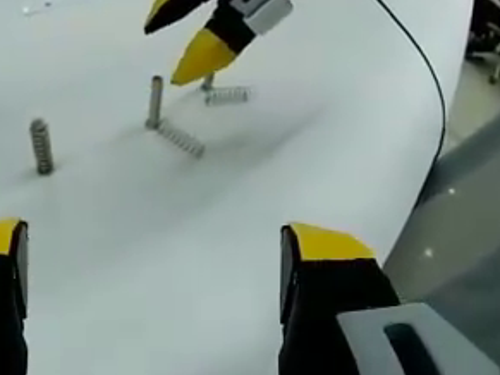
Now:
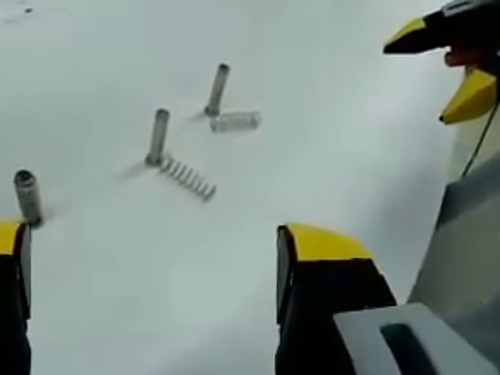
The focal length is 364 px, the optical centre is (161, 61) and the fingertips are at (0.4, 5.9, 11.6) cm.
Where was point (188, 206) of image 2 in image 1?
[182, 164]
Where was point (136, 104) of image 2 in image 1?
[140, 78]
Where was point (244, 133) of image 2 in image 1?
[236, 105]
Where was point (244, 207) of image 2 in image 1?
[233, 166]
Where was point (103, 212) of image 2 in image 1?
[105, 165]
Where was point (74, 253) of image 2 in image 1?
[78, 204]
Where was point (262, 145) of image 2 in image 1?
[253, 116]
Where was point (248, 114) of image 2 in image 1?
[240, 89]
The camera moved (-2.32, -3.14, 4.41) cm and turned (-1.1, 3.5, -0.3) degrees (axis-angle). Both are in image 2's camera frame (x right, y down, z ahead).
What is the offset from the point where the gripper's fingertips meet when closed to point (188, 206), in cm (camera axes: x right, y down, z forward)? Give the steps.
Match in image 1: (182, 164)
Lens distortion: too large to triangulate
Estimated depth: about 27.9 cm
Right of the camera: about 2.2 cm
Down from the camera: about 11.8 cm
From the fingertips = (right, down, depth) - fingertips = (2.2, 11.8, 27.9) - (0.4, 5.9, 11.6) = (1.8, 5.9, 16.3) cm
Between the fingers? no
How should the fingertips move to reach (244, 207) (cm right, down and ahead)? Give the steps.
Match in image 1: (233, 166)
Lens distortion: too large to triangulate
Estimated depth: about 28.3 cm
Right of the camera: about 7.0 cm
Down from the camera: about 12.3 cm
From the fingertips = (right, down, depth) - fingertips = (7.0, 12.3, 28.3) - (0.4, 5.9, 11.6) = (6.6, 6.4, 16.7) cm
Between the fingers? no
